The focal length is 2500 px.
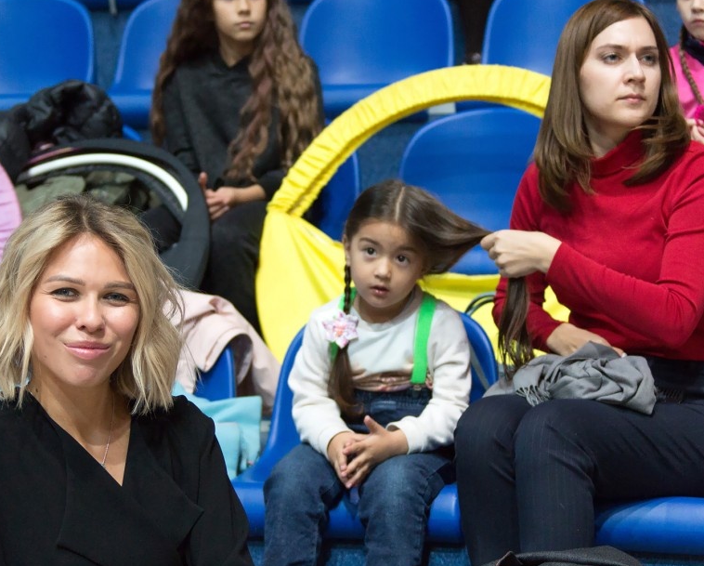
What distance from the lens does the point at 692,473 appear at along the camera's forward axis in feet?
12.6

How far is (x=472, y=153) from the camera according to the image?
623cm

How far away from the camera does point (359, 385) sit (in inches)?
181

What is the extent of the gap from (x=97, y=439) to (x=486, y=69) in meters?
2.68

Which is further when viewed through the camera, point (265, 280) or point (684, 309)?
point (265, 280)

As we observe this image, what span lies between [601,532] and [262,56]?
9.03 ft

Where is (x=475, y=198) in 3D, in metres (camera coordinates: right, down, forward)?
(0.31, -0.21, 6.24)

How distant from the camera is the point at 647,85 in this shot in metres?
4.18

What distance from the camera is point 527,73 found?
5569mm

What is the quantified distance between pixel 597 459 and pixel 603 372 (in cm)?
22

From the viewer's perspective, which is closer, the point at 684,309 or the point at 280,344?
the point at 684,309

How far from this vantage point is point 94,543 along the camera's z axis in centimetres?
292

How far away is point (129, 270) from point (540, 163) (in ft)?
4.39

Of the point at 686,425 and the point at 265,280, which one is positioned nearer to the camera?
the point at 686,425

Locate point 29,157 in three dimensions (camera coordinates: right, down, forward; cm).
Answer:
(-81, -32, 629)

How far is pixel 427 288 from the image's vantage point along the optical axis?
5.41m

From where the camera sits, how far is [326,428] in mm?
4347

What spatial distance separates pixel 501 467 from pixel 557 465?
212 mm

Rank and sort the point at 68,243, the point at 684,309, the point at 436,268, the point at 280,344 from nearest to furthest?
the point at 68,243
the point at 684,309
the point at 436,268
the point at 280,344

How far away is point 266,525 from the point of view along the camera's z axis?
417 cm

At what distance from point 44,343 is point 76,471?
170 millimetres

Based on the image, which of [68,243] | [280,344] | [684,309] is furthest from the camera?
[280,344]

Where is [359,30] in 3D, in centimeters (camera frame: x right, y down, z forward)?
(2, -75, 740)
